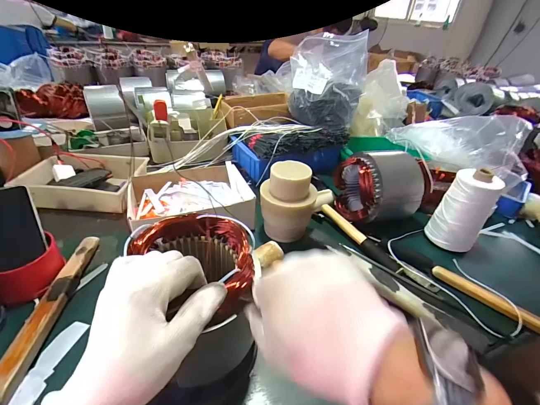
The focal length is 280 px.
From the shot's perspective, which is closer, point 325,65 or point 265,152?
point 265,152

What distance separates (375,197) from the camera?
567mm

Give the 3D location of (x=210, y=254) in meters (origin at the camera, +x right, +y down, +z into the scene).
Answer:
(-0.081, 0.071, 0.379)

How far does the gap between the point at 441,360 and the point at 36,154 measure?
90.1cm

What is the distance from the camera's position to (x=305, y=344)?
17.6 centimetres

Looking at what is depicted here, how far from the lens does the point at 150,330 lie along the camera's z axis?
0.21 m

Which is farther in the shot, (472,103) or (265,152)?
(472,103)

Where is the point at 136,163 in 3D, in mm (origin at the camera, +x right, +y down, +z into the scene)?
(-347, -102, 725)

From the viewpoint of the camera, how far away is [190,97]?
94.9cm

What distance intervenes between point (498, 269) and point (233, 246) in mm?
664

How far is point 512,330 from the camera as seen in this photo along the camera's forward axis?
43.3 cm

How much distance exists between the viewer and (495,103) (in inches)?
56.55

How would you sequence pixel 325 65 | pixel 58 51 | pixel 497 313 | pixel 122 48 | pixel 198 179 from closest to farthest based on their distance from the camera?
pixel 497 313
pixel 198 179
pixel 325 65
pixel 58 51
pixel 122 48

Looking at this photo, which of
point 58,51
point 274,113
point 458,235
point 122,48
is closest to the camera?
point 458,235

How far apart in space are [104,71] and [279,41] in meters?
1.17

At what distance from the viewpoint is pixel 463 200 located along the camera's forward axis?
540 millimetres

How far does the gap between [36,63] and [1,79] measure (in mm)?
237

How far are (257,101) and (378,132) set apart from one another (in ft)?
1.45

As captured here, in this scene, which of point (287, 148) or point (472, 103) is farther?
point (472, 103)

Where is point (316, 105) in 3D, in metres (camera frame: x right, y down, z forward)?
(0.135, -0.286, 0.822)

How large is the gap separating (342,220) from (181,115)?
0.58 m

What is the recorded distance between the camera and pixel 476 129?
2.551ft

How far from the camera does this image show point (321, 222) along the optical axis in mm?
649
